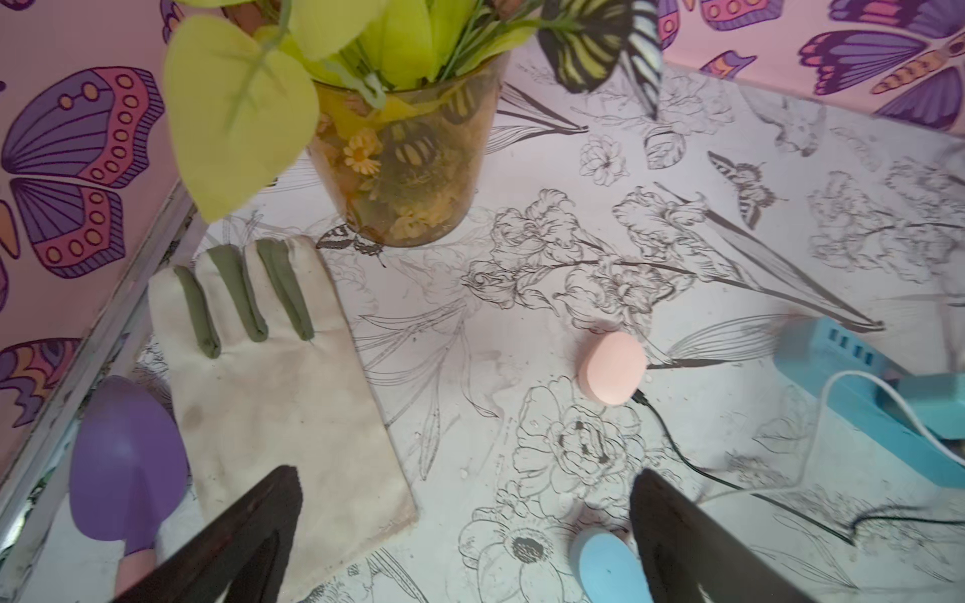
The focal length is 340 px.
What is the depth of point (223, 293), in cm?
27.5
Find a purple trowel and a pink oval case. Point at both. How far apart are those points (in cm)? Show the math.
Purple trowel: at (124, 464), depth ~ 23.2 cm
Pink oval case: at (612, 368), depth ~ 26.9 cm
Offset in the image plane ~ 35.4 cm
Depth offset = 26.9 - 23.2 = 3.7 cm
Total distance = sqrt(offset in the image plane**2 + depth offset**2) = sqrt(35.4**2 + 3.7**2) = 35.6 cm
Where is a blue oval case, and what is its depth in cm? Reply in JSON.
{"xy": [608, 567], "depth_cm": 22.5}
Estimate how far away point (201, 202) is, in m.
0.081
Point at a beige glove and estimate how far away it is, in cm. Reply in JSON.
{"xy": [271, 376], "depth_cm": 26.0}
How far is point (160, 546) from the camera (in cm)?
22.7
